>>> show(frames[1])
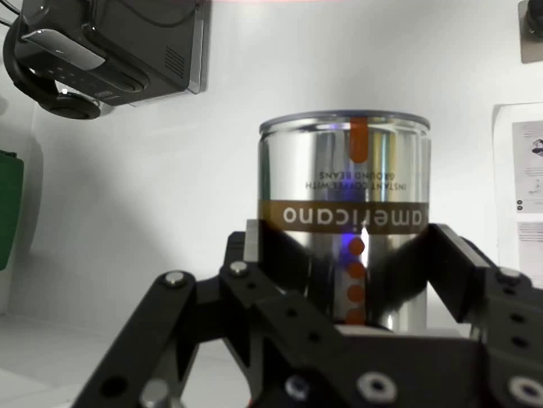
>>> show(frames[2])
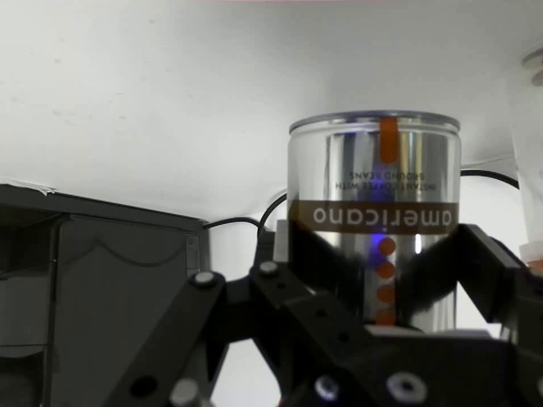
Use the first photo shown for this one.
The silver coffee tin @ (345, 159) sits 141 mm from the camera.
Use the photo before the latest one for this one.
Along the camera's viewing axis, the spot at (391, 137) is 142 mm out.
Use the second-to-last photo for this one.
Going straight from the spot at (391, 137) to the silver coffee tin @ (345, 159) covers 19 mm.
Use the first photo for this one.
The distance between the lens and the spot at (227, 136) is 694 mm.
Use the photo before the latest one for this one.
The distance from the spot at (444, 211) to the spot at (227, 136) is 377 mm.
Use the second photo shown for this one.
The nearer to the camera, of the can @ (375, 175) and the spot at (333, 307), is the spot at (333, 307).
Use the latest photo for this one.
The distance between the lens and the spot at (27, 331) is 431 mm.
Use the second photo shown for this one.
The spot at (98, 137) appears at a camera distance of 318 mm.
